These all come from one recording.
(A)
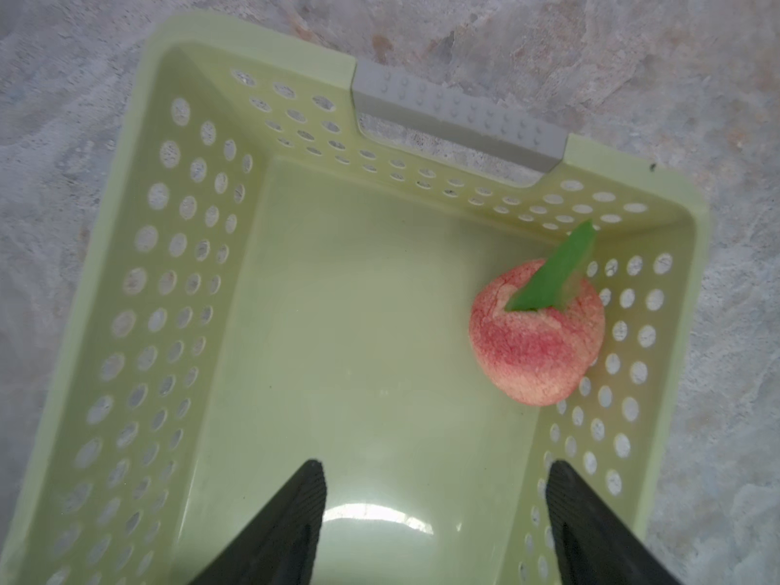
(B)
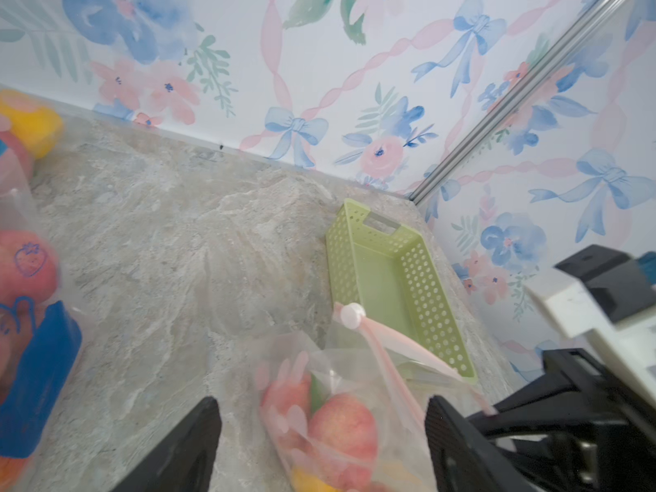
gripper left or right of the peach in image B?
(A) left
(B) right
B
